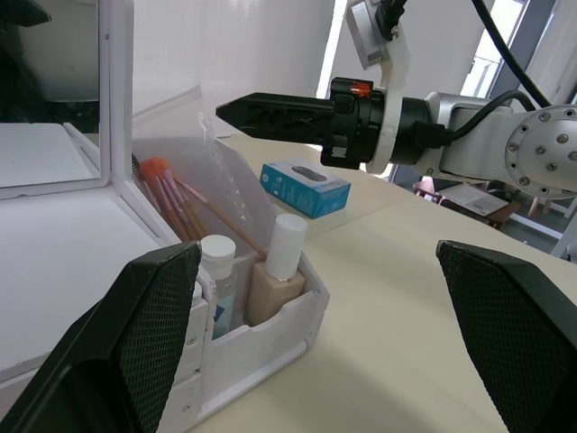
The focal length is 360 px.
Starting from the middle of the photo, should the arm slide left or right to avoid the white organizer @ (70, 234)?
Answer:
right
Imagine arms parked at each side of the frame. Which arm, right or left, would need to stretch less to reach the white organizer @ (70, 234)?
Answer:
left
